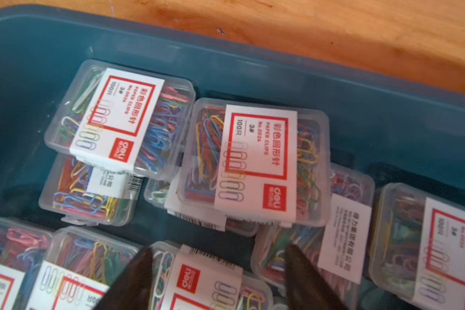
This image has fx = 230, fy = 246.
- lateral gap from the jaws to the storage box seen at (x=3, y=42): left 12.2cm
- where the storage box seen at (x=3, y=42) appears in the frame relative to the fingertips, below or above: above
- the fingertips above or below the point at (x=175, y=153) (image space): below
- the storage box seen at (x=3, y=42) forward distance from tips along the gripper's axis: 7.1cm
